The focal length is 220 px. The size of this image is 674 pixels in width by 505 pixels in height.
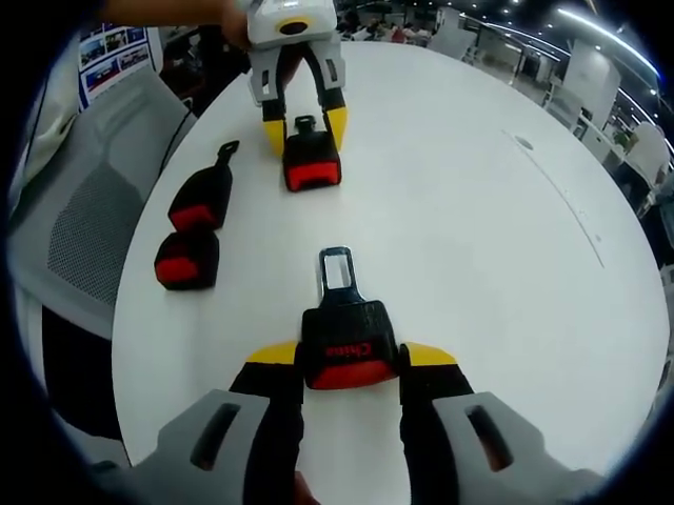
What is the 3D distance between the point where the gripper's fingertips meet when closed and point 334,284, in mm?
47

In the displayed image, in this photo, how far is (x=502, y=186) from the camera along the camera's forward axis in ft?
0.748

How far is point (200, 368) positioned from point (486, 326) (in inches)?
8.43

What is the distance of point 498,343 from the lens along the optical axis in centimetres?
13.1

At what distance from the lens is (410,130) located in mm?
277

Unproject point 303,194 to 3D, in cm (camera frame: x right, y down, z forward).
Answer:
(-3.8, -5.5, 20.8)

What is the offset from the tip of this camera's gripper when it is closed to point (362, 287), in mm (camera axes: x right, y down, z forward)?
(10, -36, 32)

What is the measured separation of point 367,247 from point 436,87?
1.664 feet

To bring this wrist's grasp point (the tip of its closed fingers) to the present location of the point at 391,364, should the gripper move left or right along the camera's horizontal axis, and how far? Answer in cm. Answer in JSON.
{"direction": "right", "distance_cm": 2.2}

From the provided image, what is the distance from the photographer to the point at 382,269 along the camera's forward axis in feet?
0.542

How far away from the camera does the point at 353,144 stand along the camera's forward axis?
0.257 metres

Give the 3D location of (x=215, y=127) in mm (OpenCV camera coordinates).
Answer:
(-233, -225, 313)

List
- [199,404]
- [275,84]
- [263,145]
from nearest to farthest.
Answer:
1. [199,404]
2. [275,84]
3. [263,145]

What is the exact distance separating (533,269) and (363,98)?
0.382 meters

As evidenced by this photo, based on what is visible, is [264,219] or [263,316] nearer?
[263,316]

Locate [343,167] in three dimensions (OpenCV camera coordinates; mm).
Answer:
(1, -90, 230)

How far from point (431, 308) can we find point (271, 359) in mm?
113

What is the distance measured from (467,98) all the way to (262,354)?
0.619 metres

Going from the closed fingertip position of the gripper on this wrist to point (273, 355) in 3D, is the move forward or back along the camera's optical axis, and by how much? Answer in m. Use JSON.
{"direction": "back", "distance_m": 0.035}

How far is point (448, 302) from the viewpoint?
150 mm

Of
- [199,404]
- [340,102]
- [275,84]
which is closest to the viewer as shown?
[199,404]

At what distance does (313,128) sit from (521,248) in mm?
280

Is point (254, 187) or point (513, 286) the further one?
point (254, 187)

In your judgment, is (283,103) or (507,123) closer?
(283,103)

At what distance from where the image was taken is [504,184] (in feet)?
0.758

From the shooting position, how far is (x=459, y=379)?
70mm

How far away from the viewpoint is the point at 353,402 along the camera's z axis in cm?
11.5
